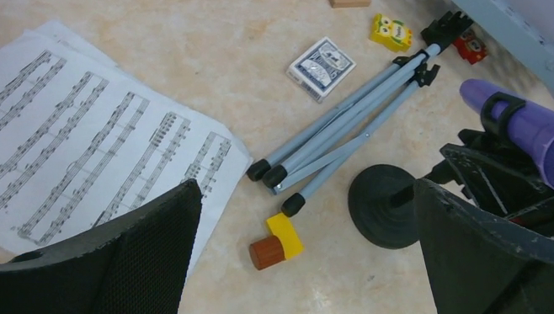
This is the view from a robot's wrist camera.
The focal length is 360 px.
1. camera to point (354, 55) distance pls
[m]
0.56 m
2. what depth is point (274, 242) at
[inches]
15 in
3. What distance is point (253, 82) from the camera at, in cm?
49 cm
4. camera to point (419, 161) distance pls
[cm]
52 cm
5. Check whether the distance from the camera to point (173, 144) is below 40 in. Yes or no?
Yes
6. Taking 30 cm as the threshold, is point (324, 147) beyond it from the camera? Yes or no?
Yes
